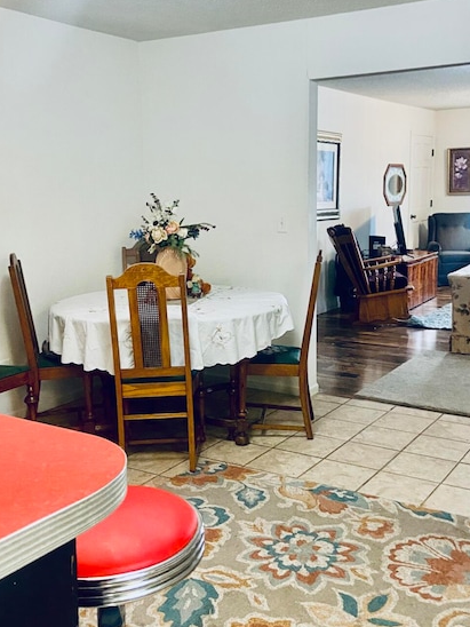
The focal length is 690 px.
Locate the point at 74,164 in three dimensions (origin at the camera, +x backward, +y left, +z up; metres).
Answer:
(-4.43, 1.02, 0.96)

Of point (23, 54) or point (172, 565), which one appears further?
point (23, 54)

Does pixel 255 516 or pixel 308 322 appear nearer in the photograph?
pixel 255 516

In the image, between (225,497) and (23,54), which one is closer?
(225,497)

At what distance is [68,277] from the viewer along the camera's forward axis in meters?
4.47

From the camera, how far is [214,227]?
4.74 m

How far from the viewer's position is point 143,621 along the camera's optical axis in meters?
2.34

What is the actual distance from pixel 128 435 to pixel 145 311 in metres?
0.97

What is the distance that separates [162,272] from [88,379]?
927mm

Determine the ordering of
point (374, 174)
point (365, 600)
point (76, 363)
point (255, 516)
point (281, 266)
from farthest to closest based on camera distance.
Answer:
1. point (374, 174)
2. point (281, 266)
3. point (76, 363)
4. point (255, 516)
5. point (365, 600)

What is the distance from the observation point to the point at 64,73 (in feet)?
14.1

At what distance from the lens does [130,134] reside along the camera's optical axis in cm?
484

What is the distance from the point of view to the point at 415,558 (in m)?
2.65

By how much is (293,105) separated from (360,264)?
272 centimetres

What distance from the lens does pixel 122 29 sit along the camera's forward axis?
14.4 feet

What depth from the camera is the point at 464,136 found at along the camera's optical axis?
9.71 metres

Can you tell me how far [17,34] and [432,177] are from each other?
7.30 meters

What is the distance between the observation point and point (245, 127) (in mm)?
4528

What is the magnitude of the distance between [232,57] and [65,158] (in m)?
1.27

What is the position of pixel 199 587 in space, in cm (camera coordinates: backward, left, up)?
(-251, 13, -99)

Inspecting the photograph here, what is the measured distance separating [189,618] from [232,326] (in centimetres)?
156

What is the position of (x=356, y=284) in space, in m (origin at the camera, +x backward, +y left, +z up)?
(-6.85, -1.21, 0.29)

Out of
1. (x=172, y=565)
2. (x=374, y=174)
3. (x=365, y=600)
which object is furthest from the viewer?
(x=374, y=174)
